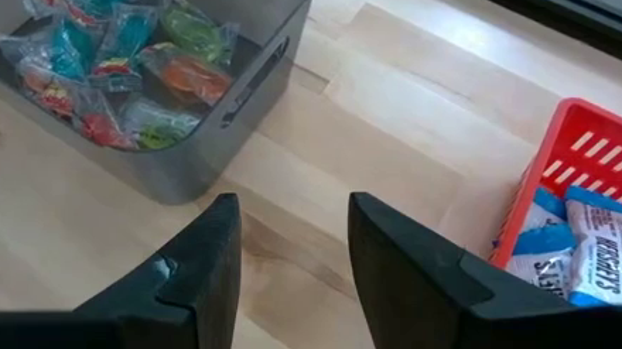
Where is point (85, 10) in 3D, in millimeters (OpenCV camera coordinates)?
(-145, -106, 276)

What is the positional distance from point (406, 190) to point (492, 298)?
20.2 centimetres

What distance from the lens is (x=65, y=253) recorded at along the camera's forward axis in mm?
231

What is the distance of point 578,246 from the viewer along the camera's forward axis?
0.219 meters

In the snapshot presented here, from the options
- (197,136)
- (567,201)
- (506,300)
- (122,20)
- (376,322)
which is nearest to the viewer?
(506,300)

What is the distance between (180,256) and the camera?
0.234ft

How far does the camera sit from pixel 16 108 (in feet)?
0.854

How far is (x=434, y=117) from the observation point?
288mm

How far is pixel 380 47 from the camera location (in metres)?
0.307

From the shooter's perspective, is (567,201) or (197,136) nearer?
(197,136)

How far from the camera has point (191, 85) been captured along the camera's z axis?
0.260 metres

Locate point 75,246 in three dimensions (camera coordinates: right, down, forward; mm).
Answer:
(-123, 38, 232)

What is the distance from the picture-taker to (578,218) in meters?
0.232

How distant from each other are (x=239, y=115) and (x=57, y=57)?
0.127 meters

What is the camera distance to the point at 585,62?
1.038ft

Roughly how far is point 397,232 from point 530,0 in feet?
0.979

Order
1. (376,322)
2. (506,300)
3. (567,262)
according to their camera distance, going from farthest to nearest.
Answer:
(567,262)
(376,322)
(506,300)

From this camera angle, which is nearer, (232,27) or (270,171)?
(270,171)

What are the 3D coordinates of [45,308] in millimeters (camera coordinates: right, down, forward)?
(-131, 66, 219)

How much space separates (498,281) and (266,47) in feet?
0.507

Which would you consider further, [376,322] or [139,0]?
[139,0]

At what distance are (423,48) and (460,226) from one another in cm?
12.2

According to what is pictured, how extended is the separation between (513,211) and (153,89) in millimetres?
195
